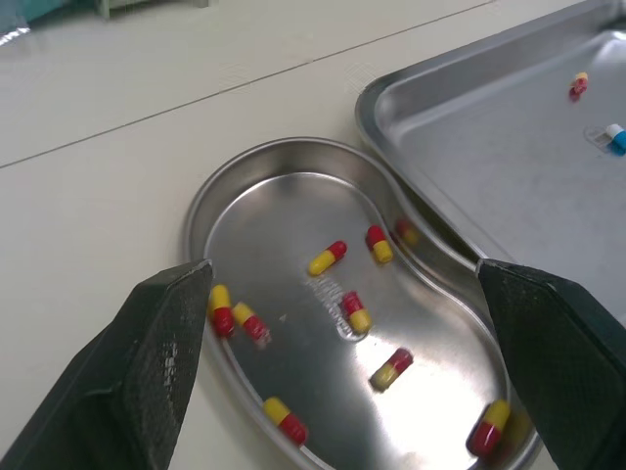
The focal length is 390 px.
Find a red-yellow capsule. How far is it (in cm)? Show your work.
Position in the image: (279, 413)
Endpoints: (266, 401), (305, 439)
Size in pixels = sqrt((305 - 266)^2 + (439 - 401)^2) = 54 px
True size: about 2.1 cm
Distance from the camera = focal length * true size / size in pixels = 390 * 2.1 / 54 = 15.2 cm
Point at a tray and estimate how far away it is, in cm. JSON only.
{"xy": [291, 196], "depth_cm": 21.6}
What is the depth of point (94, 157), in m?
0.23
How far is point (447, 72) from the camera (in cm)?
25.7
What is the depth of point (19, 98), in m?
0.27
